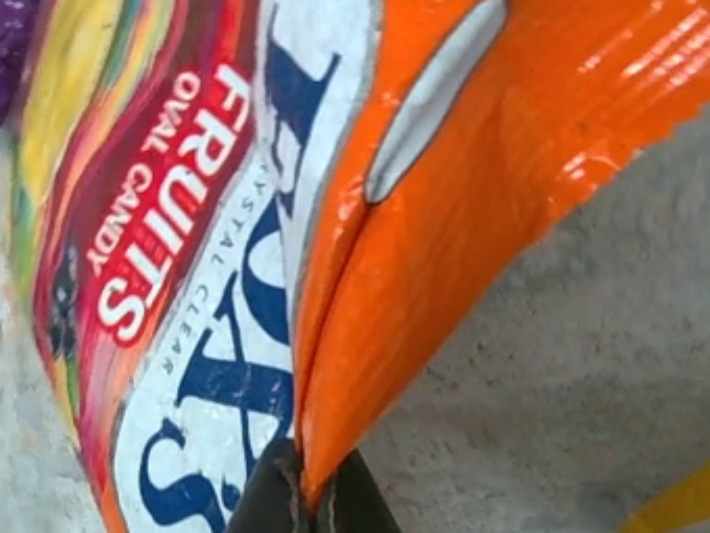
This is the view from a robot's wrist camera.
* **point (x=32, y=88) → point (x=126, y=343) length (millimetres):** 67
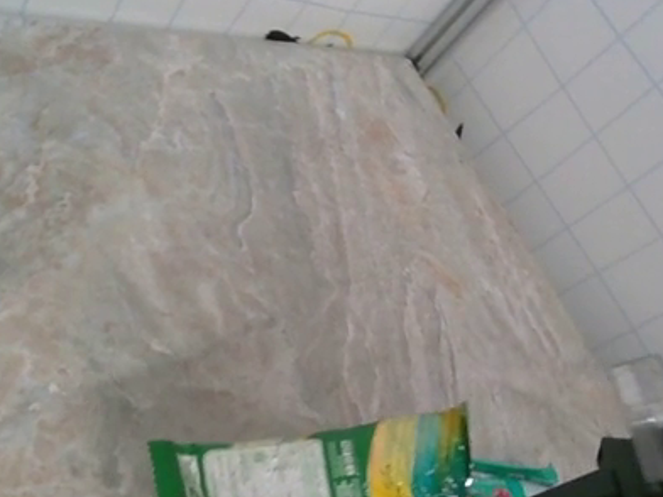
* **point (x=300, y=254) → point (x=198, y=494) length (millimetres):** 274
